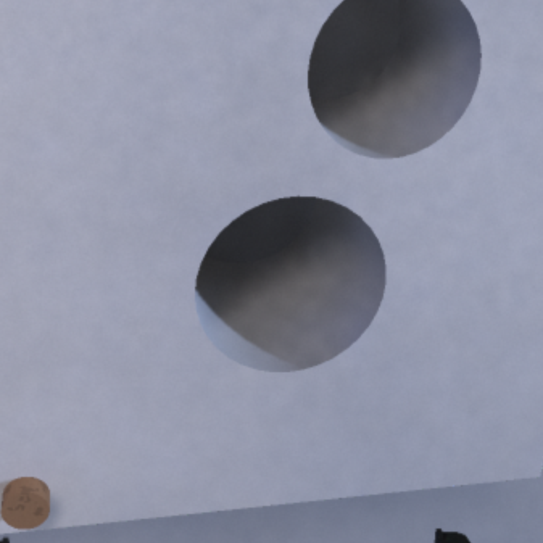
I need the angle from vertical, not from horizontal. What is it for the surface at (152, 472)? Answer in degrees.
90
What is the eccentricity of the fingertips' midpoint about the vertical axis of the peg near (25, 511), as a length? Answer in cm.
6
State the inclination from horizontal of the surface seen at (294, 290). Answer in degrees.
90
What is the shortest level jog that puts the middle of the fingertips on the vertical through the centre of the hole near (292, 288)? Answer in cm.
3
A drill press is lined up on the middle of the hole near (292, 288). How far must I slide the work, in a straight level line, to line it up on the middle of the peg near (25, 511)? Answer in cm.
9
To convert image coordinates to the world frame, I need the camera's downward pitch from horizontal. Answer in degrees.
62
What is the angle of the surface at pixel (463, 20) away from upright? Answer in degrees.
0
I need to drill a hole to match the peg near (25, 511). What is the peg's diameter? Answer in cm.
1
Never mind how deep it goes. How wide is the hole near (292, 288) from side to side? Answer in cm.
5
